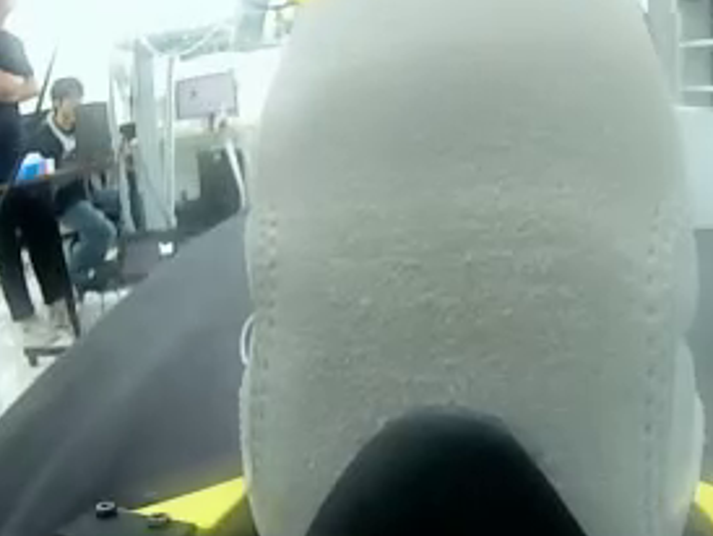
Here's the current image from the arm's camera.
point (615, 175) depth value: 6.2 cm.
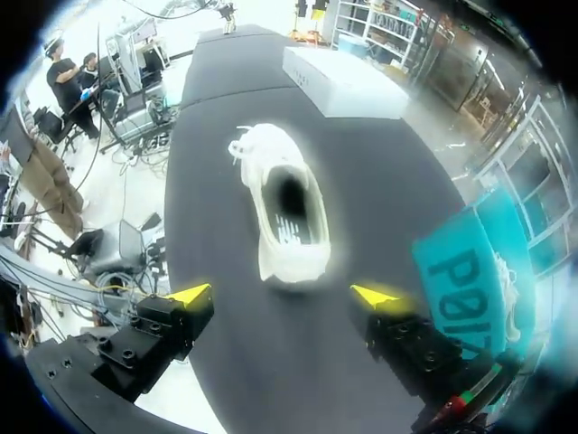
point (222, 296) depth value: 24.5 cm.
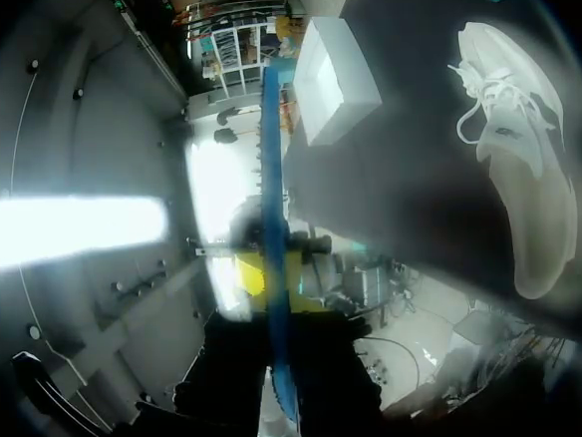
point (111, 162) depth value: 236.2 cm.
